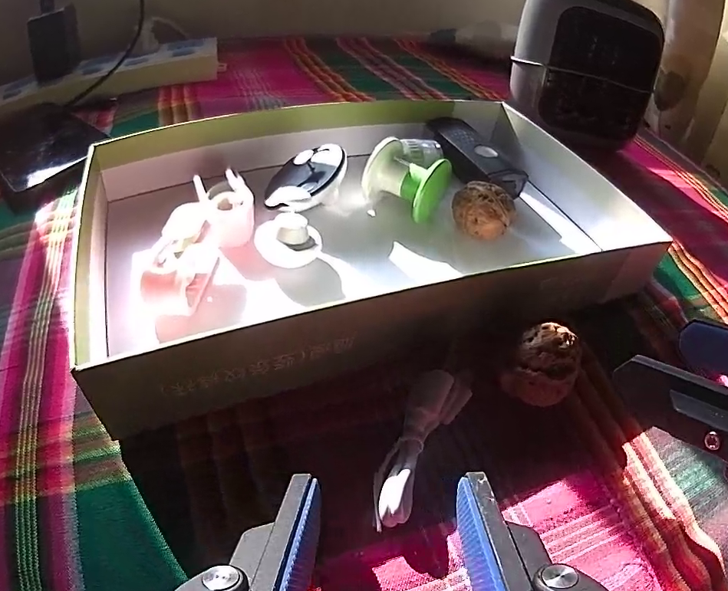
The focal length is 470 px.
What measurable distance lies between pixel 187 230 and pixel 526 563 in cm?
15.6

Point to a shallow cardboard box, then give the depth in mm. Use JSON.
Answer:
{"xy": [250, 375], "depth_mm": 136}

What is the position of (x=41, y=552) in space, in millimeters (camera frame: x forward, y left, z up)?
(100, 97, -70)

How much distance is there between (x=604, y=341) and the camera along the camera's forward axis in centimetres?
18.3

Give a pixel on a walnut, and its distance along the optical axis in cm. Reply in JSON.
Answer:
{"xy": [485, 211], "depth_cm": 20.6}

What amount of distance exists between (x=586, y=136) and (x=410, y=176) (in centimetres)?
19.8

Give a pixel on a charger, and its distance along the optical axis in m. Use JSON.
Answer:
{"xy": [52, 44], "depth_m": 0.305}

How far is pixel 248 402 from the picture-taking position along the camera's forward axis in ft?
0.47

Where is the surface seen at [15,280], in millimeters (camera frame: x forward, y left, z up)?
(178, 163, 14)

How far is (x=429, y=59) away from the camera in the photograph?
47.8 cm

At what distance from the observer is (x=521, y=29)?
0.951 ft

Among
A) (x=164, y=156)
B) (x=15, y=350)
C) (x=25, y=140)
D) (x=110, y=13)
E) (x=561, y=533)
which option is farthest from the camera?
(x=110, y=13)

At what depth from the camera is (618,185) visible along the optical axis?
302 millimetres

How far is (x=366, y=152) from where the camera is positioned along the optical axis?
257 millimetres

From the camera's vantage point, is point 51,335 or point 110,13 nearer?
point 51,335

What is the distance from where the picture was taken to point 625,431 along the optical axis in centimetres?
15.1

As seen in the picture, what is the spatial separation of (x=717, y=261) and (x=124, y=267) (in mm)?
345

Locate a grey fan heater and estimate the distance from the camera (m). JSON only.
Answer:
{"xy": [587, 51], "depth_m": 0.280}

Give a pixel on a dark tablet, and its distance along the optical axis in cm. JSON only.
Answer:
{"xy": [40, 151], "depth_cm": 25.2}

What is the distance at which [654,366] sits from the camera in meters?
0.12

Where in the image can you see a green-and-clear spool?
(415,178)

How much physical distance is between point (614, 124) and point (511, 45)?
21.1 centimetres
